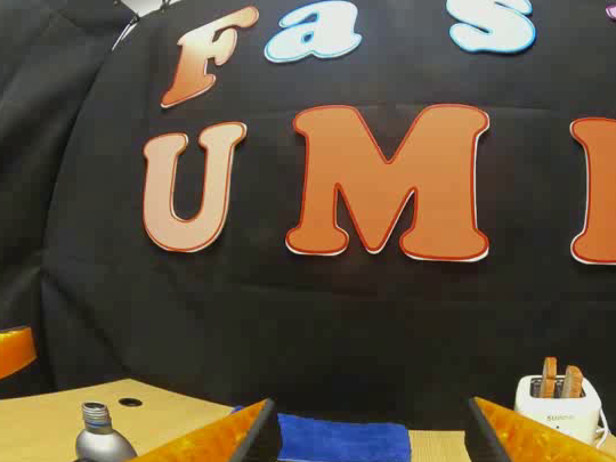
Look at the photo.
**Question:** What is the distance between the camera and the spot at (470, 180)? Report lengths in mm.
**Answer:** approximately 570 mm

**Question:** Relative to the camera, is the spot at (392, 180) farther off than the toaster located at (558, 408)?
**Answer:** yes

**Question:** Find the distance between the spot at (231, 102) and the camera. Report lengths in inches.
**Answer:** approximately 31 in

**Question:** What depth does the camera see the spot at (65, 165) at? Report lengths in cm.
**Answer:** approximately 94 cm

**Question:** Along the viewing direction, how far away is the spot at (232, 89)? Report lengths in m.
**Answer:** approximately 0.79 m

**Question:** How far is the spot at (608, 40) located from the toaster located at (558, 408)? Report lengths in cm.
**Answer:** approximately 85 cm

